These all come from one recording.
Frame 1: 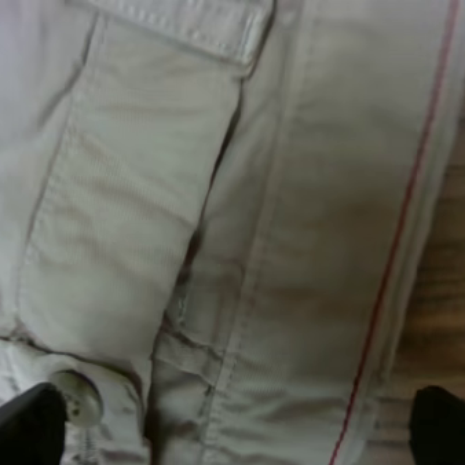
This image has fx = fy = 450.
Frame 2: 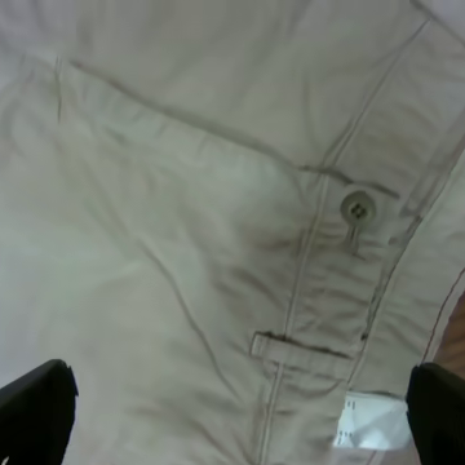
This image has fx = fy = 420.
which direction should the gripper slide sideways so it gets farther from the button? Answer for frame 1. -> right
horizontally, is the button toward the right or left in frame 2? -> right
